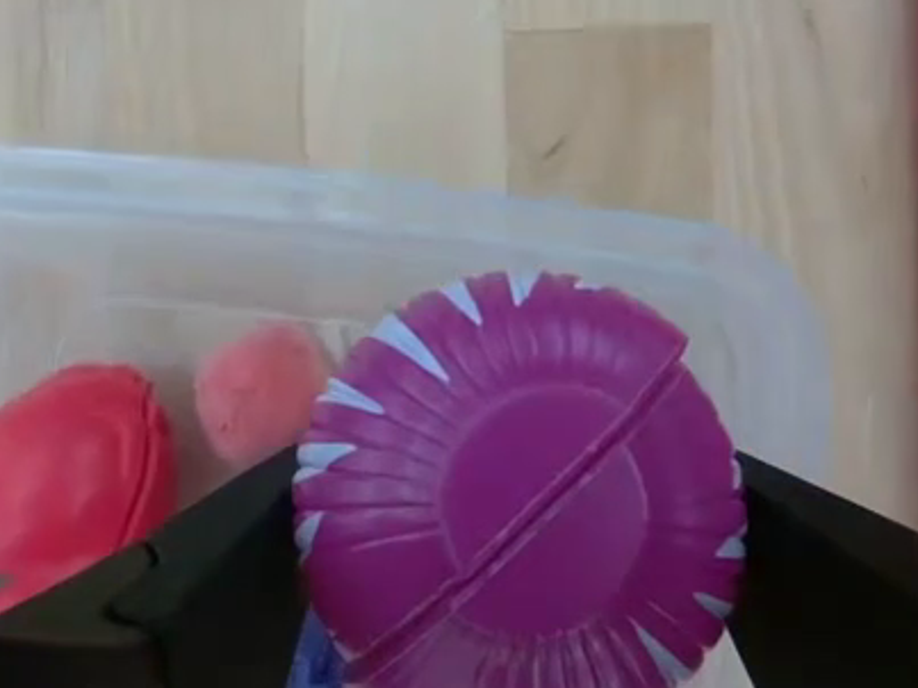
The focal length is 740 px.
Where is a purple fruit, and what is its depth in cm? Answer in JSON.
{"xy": [520, 513], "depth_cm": 7.9}
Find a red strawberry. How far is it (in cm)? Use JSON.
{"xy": [44, 486], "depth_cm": 12.8}
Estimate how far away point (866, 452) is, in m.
0.170
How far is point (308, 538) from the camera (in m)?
0.082
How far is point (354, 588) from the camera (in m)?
0.079
